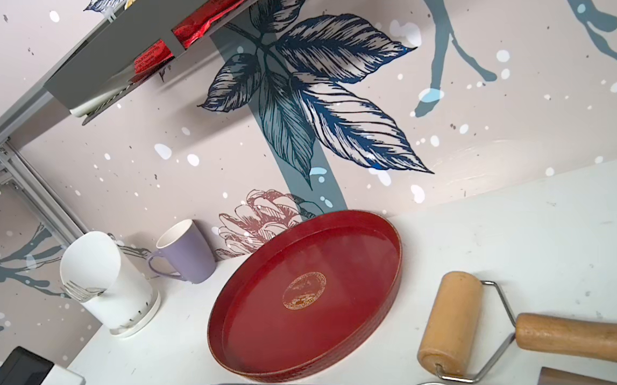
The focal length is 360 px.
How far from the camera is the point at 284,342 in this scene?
0.450 m

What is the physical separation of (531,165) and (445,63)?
6.75 inches

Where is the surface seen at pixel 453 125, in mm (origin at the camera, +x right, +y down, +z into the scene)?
(195, -81, 524)

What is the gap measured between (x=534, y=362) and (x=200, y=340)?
438 millimetres

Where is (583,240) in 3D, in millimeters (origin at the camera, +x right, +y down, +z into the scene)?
(277, 48, 387)

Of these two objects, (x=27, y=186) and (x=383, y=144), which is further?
(x=27, y=186)

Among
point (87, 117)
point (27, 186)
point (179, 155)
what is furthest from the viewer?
point (27, 186)

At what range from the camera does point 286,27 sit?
52.2 centimetres

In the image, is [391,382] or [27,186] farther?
[27,186]

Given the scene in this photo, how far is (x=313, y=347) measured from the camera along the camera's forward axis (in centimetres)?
42.0

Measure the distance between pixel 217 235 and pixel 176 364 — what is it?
0.868ft

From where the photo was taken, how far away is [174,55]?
38.0 centimetres

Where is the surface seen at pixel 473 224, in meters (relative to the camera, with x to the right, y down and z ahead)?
(0.210, 0.041, 0.483)

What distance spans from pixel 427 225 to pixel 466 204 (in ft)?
0.194

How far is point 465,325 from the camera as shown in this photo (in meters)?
0.325

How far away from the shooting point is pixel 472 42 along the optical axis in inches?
18.90

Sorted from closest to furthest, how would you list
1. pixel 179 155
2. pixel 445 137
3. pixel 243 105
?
pixel 445 137 → pixel 243 105 → pixel 179 155

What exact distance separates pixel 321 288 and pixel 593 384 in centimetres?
30.4

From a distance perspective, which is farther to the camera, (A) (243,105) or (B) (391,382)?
(A) (243,105)

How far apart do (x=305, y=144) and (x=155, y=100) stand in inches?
10.59

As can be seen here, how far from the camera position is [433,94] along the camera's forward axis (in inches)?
20.28

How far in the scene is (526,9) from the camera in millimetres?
453

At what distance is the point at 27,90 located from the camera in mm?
655
